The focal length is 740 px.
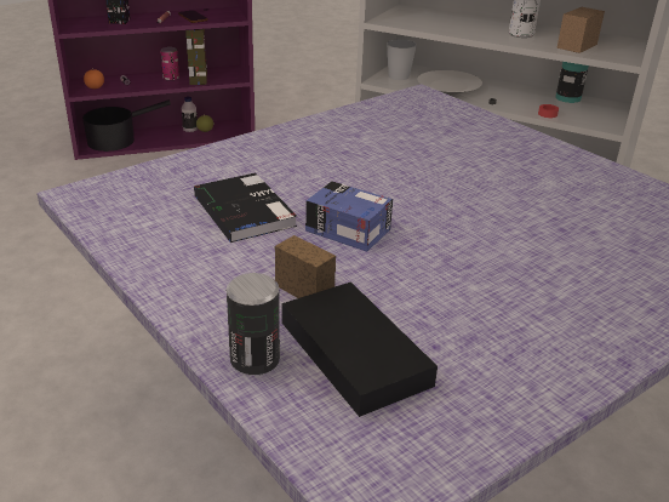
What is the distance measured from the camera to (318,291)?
3.501 ft

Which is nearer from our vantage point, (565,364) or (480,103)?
(565,364)

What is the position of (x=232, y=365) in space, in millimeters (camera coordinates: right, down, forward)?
(-135, 151, 963)

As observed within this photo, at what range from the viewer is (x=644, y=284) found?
3.819 feet

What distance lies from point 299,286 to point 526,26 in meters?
1.208

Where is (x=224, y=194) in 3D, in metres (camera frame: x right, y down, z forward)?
(-0.198, -0.102, 1.318)

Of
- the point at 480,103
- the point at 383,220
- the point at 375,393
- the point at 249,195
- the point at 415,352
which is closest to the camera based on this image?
the point at 375,393

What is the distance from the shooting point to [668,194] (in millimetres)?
1413

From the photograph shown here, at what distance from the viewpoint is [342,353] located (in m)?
0.944

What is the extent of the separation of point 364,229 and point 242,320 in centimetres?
35.3

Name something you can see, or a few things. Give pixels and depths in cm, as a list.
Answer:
- book [244, 206]: 128.3 cm
- can [253, 323]: 90.3 cm
- box [303, 267]: 106.0 cm

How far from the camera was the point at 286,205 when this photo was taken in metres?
1.292

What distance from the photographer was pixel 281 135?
1.595 meters

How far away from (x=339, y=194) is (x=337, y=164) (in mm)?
247

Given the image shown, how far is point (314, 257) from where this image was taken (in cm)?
106.0

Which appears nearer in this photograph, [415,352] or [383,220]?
[415,352]

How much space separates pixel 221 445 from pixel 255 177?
0.676m

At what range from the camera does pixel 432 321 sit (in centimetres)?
106.5
